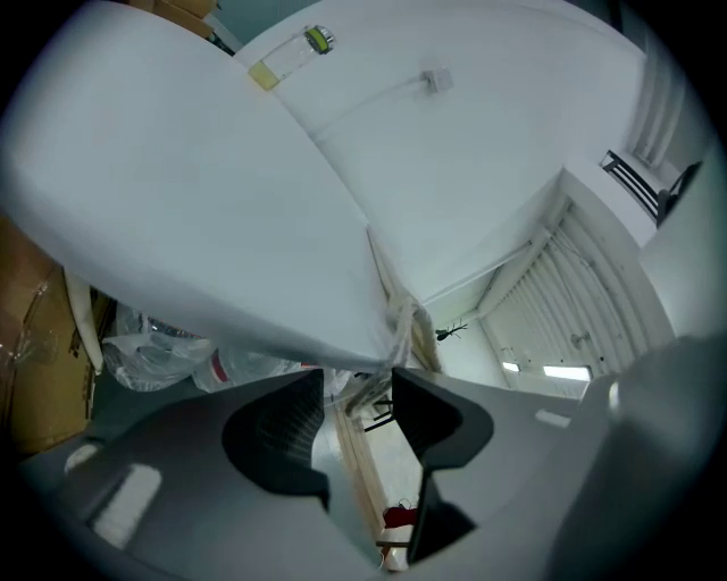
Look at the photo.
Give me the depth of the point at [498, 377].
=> 3.94 m
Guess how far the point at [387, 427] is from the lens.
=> 1.88 m
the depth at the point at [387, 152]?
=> 0.55 m
